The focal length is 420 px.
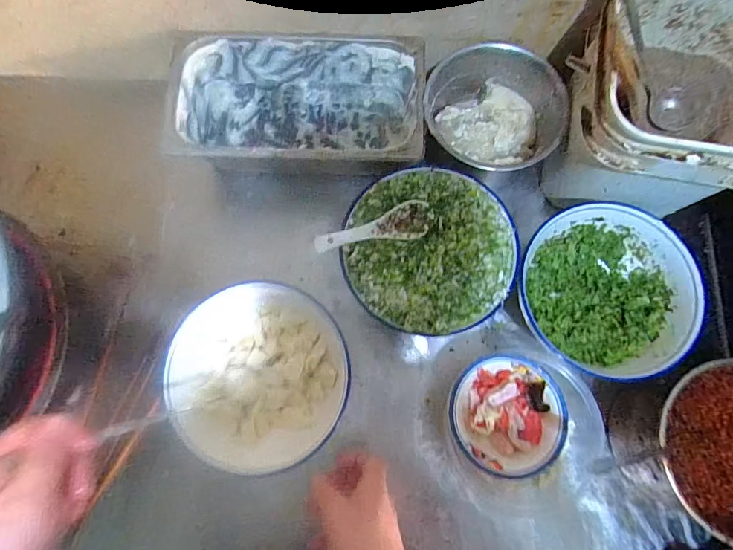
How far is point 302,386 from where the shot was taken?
49.4 cm

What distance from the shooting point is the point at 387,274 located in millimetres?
443

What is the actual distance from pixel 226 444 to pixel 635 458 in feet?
1.492

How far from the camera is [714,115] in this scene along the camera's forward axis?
51.1cm

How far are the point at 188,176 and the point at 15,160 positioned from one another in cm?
26.7

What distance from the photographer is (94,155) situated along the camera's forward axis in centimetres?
63.1

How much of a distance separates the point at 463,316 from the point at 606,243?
221 mm

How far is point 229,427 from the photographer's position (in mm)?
474

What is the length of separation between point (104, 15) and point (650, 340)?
778 millimetres

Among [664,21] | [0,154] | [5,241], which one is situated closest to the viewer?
[5,241]

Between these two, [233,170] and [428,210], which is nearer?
[428,210]

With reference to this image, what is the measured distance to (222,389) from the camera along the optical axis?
1.517 ft

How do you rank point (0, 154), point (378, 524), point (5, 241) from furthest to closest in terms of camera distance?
point (0, 154), point (5, 241), point (378, 524)

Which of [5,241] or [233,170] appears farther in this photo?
[233,170]

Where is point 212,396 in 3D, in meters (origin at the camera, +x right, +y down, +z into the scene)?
(-0.168, 0.133, 0.461)

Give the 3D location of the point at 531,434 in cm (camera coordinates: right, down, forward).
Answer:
(18.0, 17.3, 45.8)

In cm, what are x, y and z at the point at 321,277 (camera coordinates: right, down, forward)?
(-6.0, 0.3, 56.5)

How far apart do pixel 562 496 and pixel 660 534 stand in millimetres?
125

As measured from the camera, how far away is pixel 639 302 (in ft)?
1.658

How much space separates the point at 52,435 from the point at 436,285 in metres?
0.348

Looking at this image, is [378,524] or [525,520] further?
[525,520]

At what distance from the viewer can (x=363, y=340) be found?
0.554m

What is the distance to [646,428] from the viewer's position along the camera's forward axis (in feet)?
1.453
